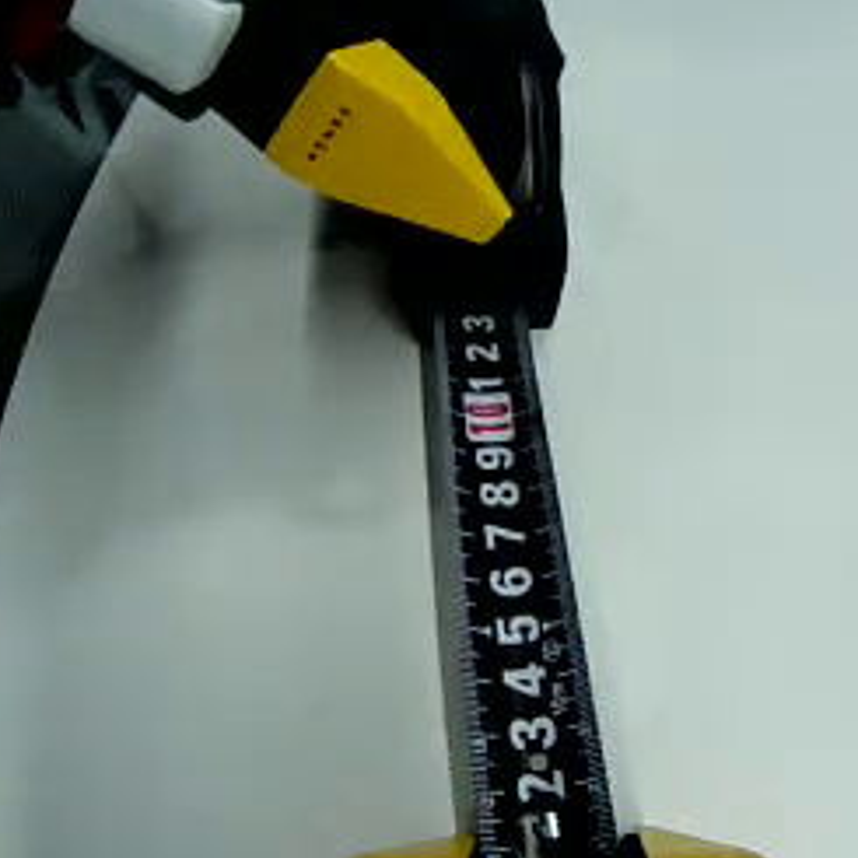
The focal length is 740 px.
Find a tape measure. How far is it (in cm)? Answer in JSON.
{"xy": [516, 677], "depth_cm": 12.9}
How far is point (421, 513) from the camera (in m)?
0.162
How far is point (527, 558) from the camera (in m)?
0.142
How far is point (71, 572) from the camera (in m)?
0.156
